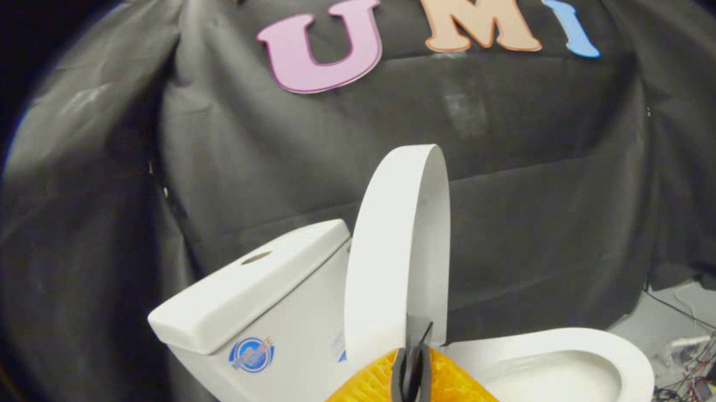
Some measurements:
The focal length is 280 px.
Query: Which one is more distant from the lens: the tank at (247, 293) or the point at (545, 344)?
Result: The point at (545, 344).
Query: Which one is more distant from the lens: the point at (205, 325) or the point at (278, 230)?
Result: The point at (278, 230).
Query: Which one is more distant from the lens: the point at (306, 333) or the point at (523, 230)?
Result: The point at (523, 230).
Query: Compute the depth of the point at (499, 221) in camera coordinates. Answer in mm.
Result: 634 millimeters.
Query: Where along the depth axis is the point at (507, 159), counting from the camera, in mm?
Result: 625 millimeters.
